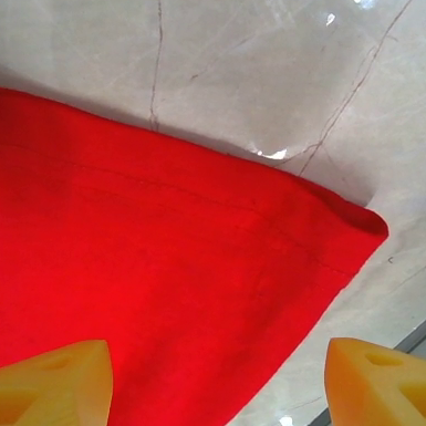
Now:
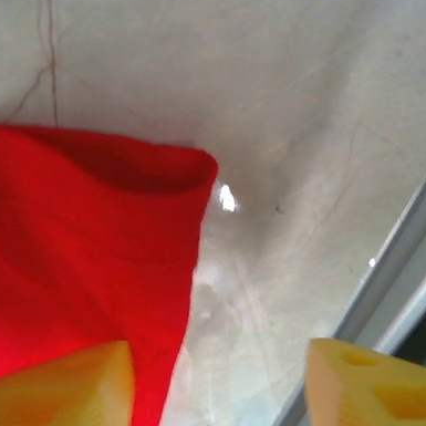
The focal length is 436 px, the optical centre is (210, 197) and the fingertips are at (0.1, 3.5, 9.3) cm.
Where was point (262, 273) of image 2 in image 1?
[356, 303]
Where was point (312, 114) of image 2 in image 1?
out of view
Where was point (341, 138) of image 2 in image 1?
out of view
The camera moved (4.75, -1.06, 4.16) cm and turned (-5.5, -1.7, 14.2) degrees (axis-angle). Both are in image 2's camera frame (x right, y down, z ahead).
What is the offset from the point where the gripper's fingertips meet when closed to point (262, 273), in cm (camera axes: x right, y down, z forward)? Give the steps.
Match in image 1: (356, 303)
Lens distortion: small
Corrected for the turn = (356, 303) rotated by (5.5, 1.7, -14.2) degrees = (385, 221)
Disparity in x = 385 - 262 = 123 px
Pixels from centre = 385 - 210 = 175 px
Depth = (focal length * move right - pixels from centre * move ahead) / disparity = (436 * 4.75 - 175 * 4.16) / 123 = (2071 - 728) / 123 = 1343 / 123 = 10.9 cm
Right of the camera = (x - centre x) * depth / focal length = (262 - 210) * 10.9 / 436 = 1.3 cm
Down from the camera = (y - centre y) * depth / focal length = (273 - 197) * 10.9 / 436 = 1.9 cm
From the fingertips = (right, down, depth) - fingertips = (1.3, 1.9, 10.9) - (0.1, 3.5, 9.3) = (1.2, -1.6, 1.6) cm
Would closing now pinch that exact spot? no
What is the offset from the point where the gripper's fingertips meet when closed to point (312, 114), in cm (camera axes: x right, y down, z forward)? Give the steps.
Match in image 1: out of view, so can't triangulate
Depth by eye: about 7.8 cm
Right of the camera = (x - centre x) * depth / focal length = (312 - 210) * 7.8 / 436 = 1.8 cm
Down from the camera = (y - centre y) * depth / focal length = (114 - 197) * 7.8 / 436 = -1.5 cm
From the fingertips = (right, down, depth) - fingertips = (1.8, -1.5, 7.8) - (0.1, 3.5, 9.3) = (1.7, -5.0, -1.5) cm
Would closing now pinch that exact spot? no
